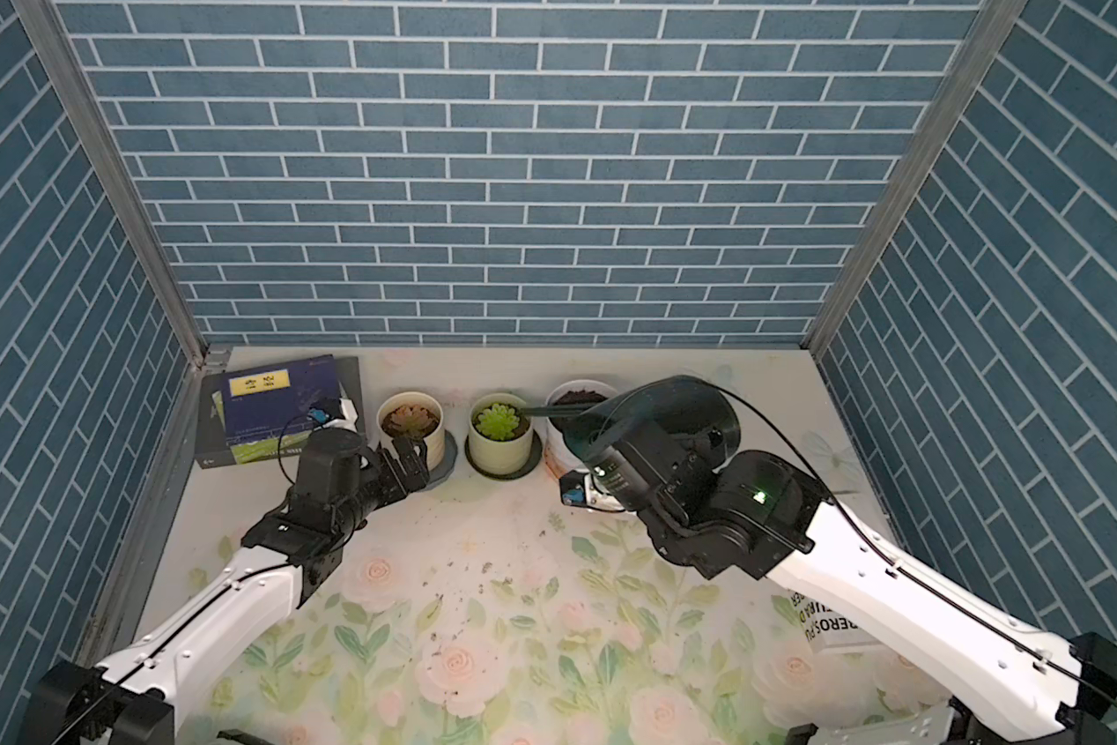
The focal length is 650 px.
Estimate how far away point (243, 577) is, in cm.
55.6
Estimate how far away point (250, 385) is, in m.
1.061
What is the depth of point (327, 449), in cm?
65.0
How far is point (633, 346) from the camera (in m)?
1.280
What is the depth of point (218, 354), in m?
1.251
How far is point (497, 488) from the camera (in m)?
1.037
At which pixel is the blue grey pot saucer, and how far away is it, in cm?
(440, 473), 104.3 cm
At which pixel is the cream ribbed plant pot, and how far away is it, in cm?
(435, 444), 100.5 cm
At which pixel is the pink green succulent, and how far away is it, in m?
(414, 420), 1.013 m
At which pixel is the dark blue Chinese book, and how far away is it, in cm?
(271, 399), 105.3 cm
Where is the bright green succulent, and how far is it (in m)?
(499, 420), 1.003 m
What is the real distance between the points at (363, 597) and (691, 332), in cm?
78.2
